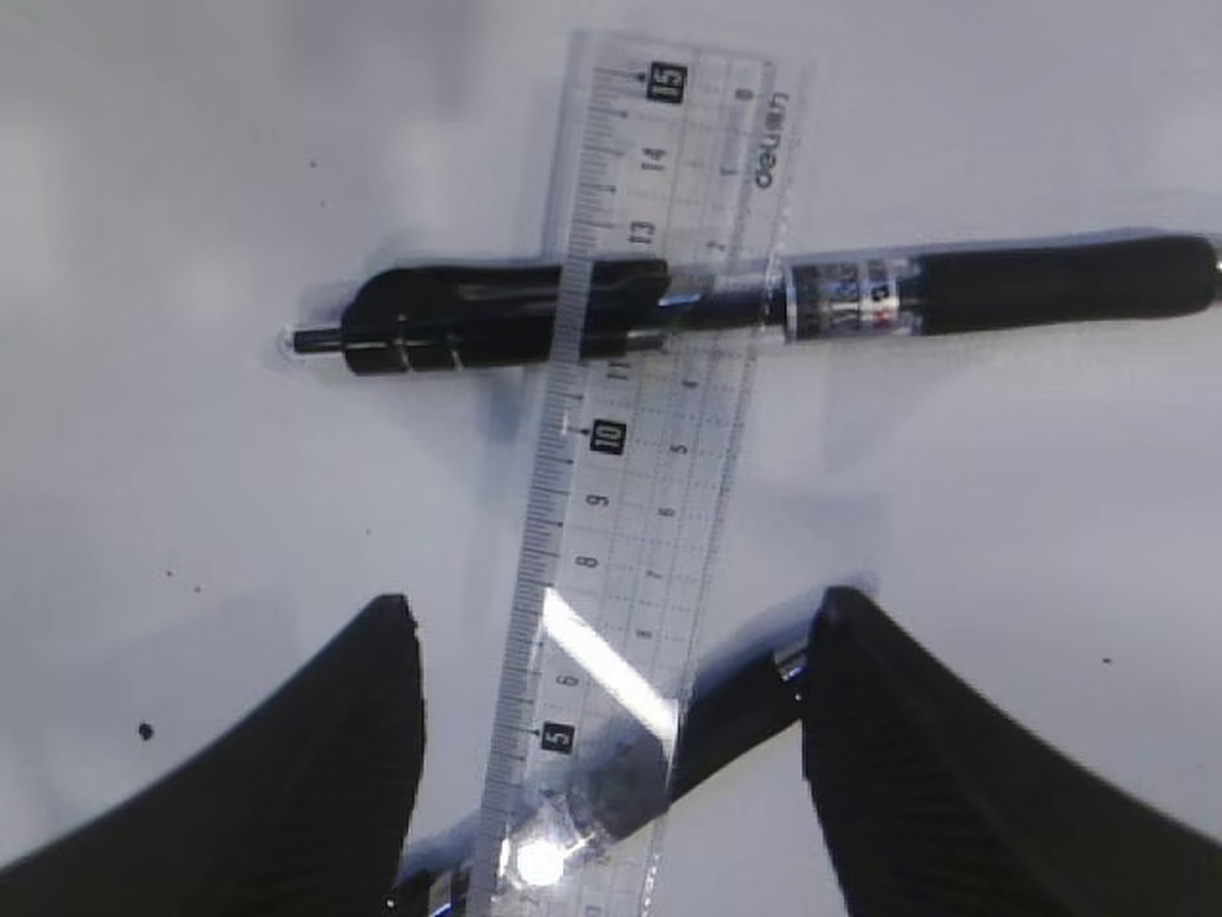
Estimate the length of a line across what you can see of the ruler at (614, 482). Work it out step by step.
Real size ~ 2.9 cm
Endpoints: (533, 472), (727, 497)
Size in the image = sqrt((727 - 533)**2 + (497 - 472)**2) = 196 px
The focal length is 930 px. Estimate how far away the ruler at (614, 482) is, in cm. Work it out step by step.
Depth = focal length * real size / size in the image = 930 * 2.9 / 196 = 13.8 cm
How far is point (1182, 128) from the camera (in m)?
0.131
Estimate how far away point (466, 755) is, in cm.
16.5
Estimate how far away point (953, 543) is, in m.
0.148
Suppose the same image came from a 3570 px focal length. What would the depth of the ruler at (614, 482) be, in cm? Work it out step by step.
Depth = focal length * real size / size in the image = 3570 * 2.9 / 196 = 52.8 cm
